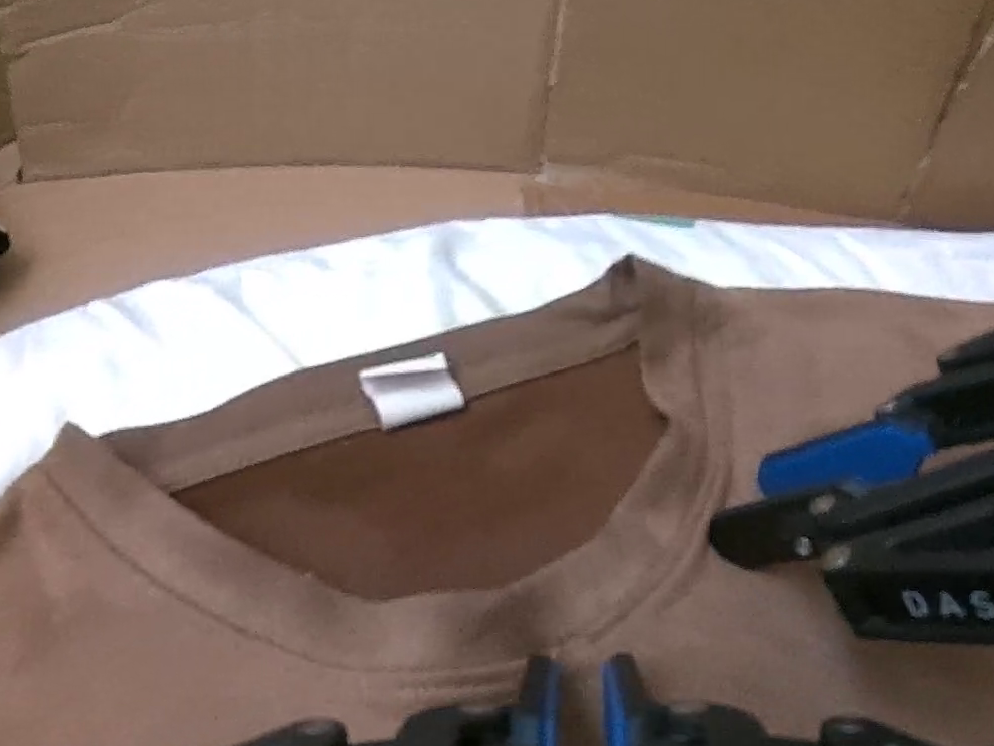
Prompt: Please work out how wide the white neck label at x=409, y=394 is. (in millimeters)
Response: 27mm.

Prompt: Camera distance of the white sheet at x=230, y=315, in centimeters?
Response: 21.9cm.

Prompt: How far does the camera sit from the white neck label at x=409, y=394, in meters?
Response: 0.205m.

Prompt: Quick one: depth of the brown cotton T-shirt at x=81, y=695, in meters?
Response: 0.137m.

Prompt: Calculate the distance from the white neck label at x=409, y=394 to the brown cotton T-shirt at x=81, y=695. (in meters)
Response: 0.120m.

